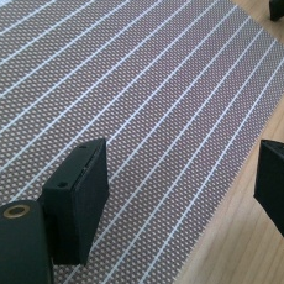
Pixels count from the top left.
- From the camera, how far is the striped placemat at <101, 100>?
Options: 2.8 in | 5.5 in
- 5.5 in
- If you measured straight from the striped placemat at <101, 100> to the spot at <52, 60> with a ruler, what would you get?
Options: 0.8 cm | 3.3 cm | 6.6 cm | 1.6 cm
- 3.3 cm
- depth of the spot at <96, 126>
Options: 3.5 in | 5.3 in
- 5.3 in
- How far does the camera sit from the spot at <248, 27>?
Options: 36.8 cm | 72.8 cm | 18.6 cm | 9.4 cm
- 18.6 cm
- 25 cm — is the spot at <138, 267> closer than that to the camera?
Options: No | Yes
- Yes
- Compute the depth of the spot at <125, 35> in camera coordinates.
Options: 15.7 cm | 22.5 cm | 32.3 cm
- 15.7 cm
